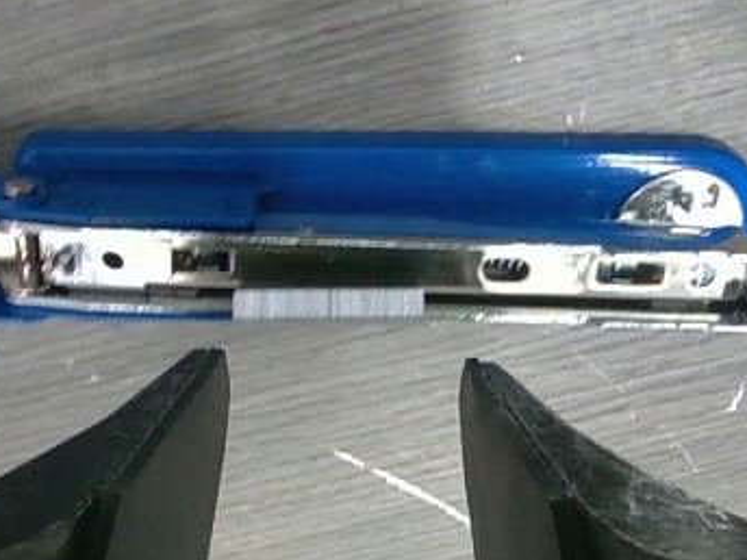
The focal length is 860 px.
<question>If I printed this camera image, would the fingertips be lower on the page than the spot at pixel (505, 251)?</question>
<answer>yes</answer>
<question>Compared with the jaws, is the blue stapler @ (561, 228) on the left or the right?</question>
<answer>right</answer>
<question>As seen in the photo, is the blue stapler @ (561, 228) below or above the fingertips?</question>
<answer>above</answer>
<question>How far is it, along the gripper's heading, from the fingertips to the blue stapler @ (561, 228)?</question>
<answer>2.8 cm</answer>
